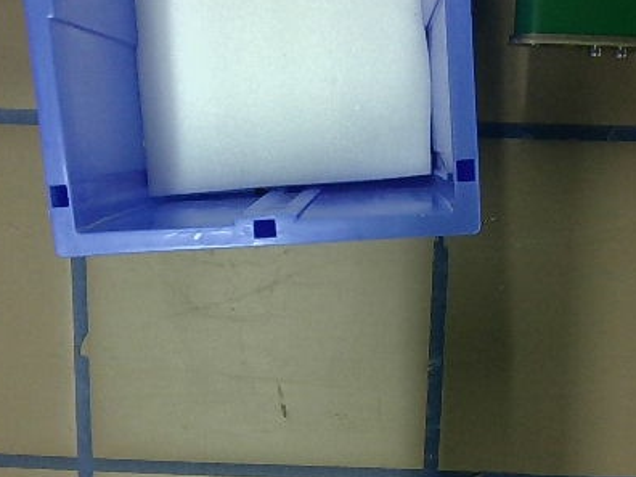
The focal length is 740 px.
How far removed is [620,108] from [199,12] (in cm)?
26.3

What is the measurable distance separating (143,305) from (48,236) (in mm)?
77

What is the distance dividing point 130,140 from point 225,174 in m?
0.057

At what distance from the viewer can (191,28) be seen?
440mm

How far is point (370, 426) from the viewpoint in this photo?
1.671 ft

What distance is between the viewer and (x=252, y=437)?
520mm

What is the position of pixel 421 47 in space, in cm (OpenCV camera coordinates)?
(6.0, -11.1, 42.9)

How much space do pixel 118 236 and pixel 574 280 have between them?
0.949 ft

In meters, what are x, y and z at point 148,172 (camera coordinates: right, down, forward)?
(-0.101, -0.039, 0.454)

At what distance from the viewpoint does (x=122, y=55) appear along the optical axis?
1.397 ft

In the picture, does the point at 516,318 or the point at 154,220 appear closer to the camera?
the point at 154,220

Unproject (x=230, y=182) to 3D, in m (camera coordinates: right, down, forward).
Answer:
(-0.052, -0.034, 0.452)

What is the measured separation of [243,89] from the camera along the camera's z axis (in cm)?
44.2

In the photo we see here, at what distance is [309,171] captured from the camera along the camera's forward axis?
447mm

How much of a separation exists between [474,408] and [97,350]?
262mm

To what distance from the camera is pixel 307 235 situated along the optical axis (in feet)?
1.154

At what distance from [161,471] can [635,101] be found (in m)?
0.405

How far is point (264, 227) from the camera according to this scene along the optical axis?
350 millimetres

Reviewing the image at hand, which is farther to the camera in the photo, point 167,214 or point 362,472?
point 362,472

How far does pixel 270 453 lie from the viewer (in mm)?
521

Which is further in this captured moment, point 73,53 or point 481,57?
point 481,57
